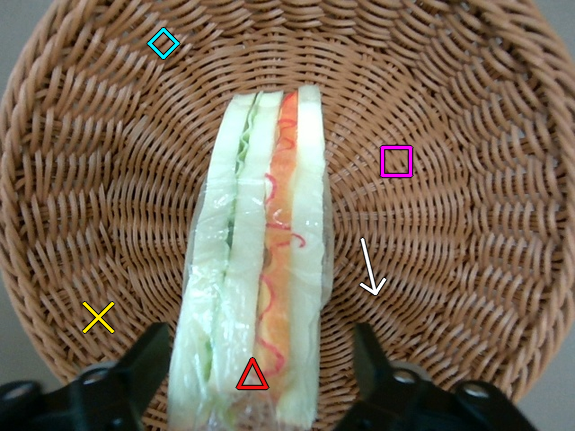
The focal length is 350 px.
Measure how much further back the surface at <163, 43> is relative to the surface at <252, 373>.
7.5 centimeters
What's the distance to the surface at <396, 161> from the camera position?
20.0 centimeters
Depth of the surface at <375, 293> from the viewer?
21.7 centimeters
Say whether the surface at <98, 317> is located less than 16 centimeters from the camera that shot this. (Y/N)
N
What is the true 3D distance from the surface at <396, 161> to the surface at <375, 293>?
8.2 centimeters
